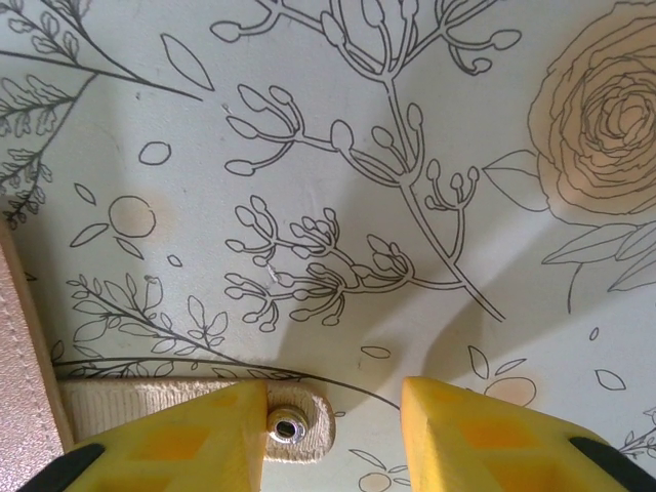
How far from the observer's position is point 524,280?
0.09 meters

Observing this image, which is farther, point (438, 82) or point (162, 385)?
point (162, 385)

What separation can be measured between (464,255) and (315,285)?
0.03m

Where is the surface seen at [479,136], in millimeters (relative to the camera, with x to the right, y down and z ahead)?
(28, -20, 75)

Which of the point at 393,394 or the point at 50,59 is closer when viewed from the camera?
the point at 50,59

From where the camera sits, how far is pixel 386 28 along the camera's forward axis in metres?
0.07

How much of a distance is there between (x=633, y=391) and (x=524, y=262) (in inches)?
1.91

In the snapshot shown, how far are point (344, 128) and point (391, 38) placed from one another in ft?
0.06

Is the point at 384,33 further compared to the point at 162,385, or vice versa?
the point at 162,385

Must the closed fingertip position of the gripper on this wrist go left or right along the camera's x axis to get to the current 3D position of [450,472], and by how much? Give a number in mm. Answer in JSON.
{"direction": "right", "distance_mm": 17}

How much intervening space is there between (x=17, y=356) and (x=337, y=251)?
0.234ft

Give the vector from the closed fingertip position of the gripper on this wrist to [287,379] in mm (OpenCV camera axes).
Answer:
(-11, -4, 0)

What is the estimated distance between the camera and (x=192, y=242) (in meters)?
0.08

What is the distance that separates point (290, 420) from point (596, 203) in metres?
0.08

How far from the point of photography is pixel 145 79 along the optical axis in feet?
0.23

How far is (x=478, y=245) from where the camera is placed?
0.08 metres

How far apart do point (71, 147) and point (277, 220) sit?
1.59 inches

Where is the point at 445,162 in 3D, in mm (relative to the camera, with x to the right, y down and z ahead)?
(22, -16, 76)

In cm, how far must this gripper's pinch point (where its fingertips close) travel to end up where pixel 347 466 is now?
2.5

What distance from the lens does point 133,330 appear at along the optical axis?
0.287ft

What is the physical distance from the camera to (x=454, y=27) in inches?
2.68

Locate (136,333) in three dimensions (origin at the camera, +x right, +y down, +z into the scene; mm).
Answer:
(-43, 19, 88)

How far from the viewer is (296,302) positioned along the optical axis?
0.283 feet

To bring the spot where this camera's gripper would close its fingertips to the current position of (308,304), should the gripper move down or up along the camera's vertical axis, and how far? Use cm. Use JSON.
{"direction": "up", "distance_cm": 2.3}

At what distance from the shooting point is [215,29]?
0.221 feet
